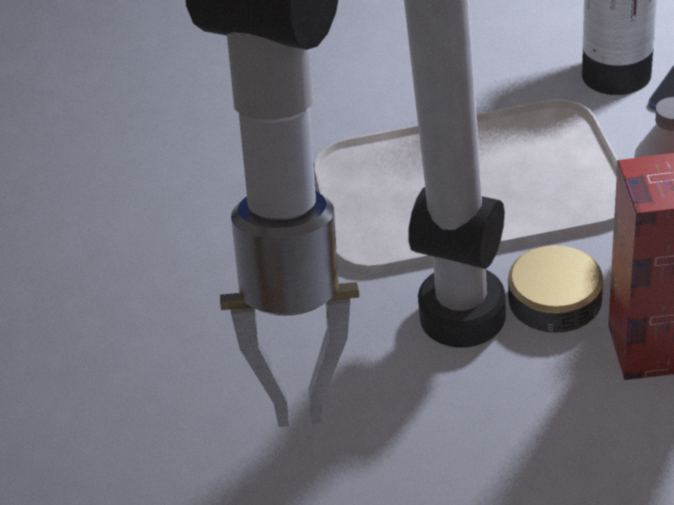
[INFO] range to point 420,255: 118.0 cm.
[INFO] the tray at 519,168 depth (from camera): 126.9 cm.
[INFO] depth reading for point 613,257: 103.7 cm.
[INFO] camera range to the can at 555,289: 109.7 cm.
[INFO] far object point 536,288 vs point 549,115: Point 549,115.
[INFO] point 485,111 distance to camera: 134.9 cm.
